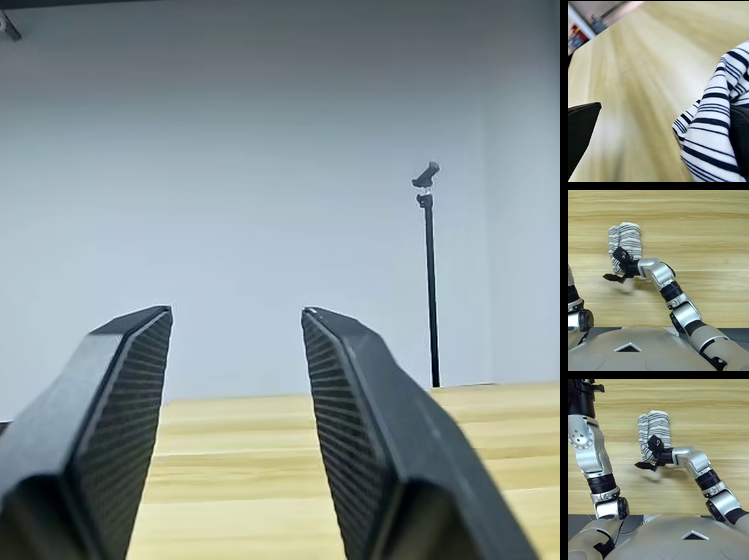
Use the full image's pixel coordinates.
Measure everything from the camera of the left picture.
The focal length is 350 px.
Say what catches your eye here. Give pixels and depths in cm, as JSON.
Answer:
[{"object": "thin stand", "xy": [430, 281], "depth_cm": 108.5}]

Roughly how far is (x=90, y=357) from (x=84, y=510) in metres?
0.027

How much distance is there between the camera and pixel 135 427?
0.070 meters

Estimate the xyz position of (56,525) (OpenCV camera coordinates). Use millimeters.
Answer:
(-33, 37, 48)

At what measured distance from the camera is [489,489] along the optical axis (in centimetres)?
4.8

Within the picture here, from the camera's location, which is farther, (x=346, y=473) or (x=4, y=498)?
(x=346, y=473)

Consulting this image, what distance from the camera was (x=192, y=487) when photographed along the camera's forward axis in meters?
0.508

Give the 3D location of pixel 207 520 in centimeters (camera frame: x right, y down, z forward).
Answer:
(-9.5, 31.3, 43.9)

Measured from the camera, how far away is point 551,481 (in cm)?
51.2

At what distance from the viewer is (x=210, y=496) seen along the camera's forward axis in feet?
1.591

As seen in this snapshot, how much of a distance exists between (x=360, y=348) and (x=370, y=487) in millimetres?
25

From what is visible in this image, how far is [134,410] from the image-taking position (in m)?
0.069

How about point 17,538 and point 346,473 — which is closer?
point 17,538

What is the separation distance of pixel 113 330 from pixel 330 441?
53 mm

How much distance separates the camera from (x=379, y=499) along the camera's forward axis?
52 mm

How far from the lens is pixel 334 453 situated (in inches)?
2.85
